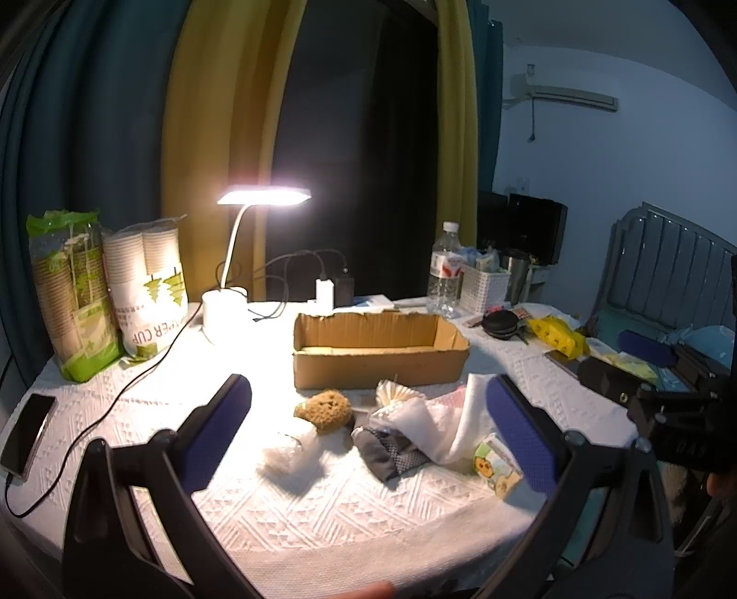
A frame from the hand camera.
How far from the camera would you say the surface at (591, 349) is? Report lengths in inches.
18.8 inches.

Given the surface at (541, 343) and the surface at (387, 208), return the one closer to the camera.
The surface at (541, 343).

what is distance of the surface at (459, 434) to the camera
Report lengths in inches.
10.6 inches.

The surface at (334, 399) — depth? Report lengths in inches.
12.8 inches.

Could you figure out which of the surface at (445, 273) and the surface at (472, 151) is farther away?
The surface at (472, 151).

